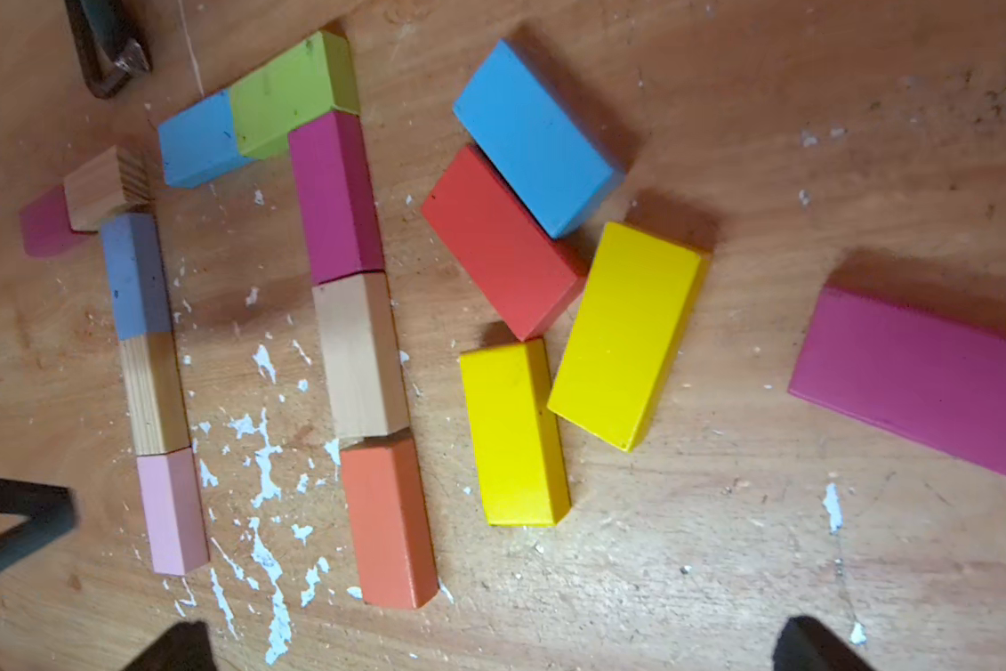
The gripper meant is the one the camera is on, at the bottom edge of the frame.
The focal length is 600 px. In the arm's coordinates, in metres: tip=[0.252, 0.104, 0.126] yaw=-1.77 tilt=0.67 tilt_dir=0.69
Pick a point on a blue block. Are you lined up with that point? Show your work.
Blue block: pixel (523, 130)
Going straight down, the gripper lands at: (685, 465)
Error right in the picture ≈ -0.051 m
Error up in the picture ≈ 0.100 m
Picture right, in the arm's axes = (cos(yaw), sin(yaw)) = (cos(-1.77), sin(-1.77)) = (-0.198, -0.980)
Picture up, in the arm's axes = (-sin(yaw), cos(yaw)) = (0.980, -0.198)
Move = error right × picture right + error up × picture up = -0.051 × (-0.198, -0.980) + 0.100 × (0.980, -0.198) = (0.108, 0.030) m
Target = tip + move = (0.252, 0.104) + (0.108, 0.030) = (0.360, 0.134) m
Length of the move = √(0.108² + 0.030²) = 0.112 m
Lined up (within 0.02 m)? 0.112 ≥ 0.02, so no
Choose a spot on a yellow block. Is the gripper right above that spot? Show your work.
Yellow block: pixel (647, 274)
Going straight down, the gripper lands at: (685, 465)
Error right in the picture ≈ -0.008 m
Error up in the picture ≈ 0.056 m
Picture right, in the arm's axes = (cos(yaw), sin(yaw)) = (cos(-1.77), sin(-1.77)) = (-0.198, -0.980)
Picture up, in the arm's axes = (-sin(yaw), cos(yaw)) = (0.980, -0.198)
Move = error right × picture right + error up × picture up = -0.008 × (-0.198, -0.980) + 0.056 × (0.980, -0.198) = (0.056, -0.003) m
Target = tip + move = (0.252, 0.104) + (0.056, -0.003) = (0.308, 0.101) m
Length of the move = √(0.056² + (-0.003)²) = 0.056 m
Lined up (within 0.02 m)? 0.056 ≥ 0.02, so no
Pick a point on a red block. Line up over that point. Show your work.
Red block: pixel (528, 274)
Going straight down, the gripper lands at: (685, 465)
Error right in the picture ≈ -0.049 m
Error up in the picture ≈ 0.055 m
Picture right, in the arm's axes = (cos(yaw), sin(yaw)) = (cos(-1.77), sin(-1.77)) = (-0.198, -0.980)
Picture up, in the arm's axes = (-sin(yaw), cos(yaw)) = (0.980, -0.198)
Move = error right × picture right + error up × picture up = -0.049 × (-0.198, -0.980) + 0.055 × (0.980, -0.198) = (0.064, 0.037) m
Target = tip + move = (0.252, 0.104) + (0.064, 0.037) = (0.316, 0.141) m
Length of the move = √(0.064² + 0.037²) = 0.074 m
Lined up to begin with (within 0.02 m)? 0.074 ≥ 0.02, so no
